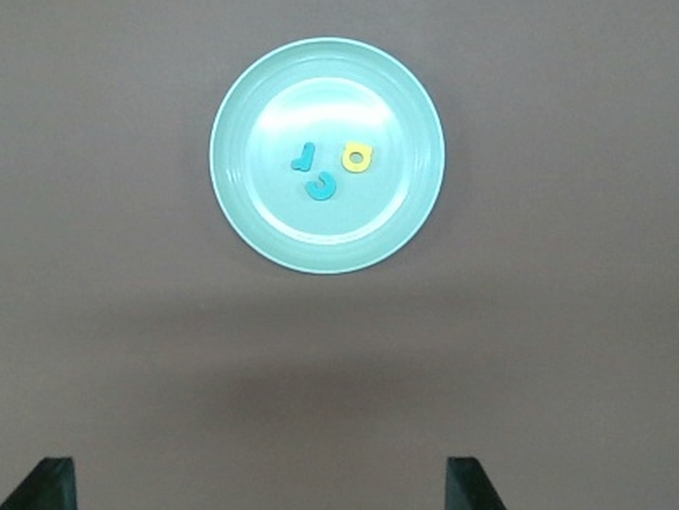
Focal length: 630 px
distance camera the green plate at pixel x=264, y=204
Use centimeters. It's about 54.6 centimeters away.
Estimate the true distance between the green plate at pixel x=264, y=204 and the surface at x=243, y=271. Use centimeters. Just about 6.4 centimeters.
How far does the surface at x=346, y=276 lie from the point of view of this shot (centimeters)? Roughly 56.5 centimeters.
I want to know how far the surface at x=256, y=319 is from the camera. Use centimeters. Roughly 56.8 centimeters.
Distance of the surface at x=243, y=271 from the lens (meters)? Close to 0.561 meters.
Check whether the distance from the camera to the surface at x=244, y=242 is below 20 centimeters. Nope.
